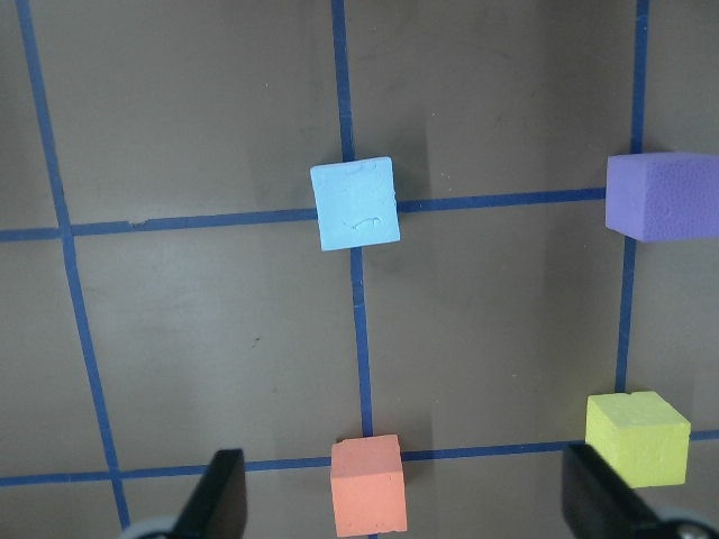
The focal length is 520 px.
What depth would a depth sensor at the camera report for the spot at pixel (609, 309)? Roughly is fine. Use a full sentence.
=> The depth of the spot at pixel (609, 309) is 18 inches.
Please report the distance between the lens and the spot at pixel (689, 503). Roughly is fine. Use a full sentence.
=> The distance between the camera and the spot at pixel (689, 503) comes out to 20 inches.
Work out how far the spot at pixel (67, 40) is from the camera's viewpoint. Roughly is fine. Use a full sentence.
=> The camera is separated from the spot at pixel (67, 40) by 16 inches.
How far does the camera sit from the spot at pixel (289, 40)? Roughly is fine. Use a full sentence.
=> In this image, the depth of the spot at pixel (289, 40) is roughly 16 inches.
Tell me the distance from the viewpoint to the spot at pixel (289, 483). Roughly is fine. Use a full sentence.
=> The camera is separated from the spot at pixel (289, 483) by 20 inches.
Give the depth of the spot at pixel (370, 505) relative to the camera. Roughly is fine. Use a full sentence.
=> The camera is separated from the spot at pixel (370, 505) by 17 inches.
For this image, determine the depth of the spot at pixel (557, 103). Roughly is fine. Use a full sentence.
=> From the lens, the spot at pixel (557, 103) is about 17 inches away.
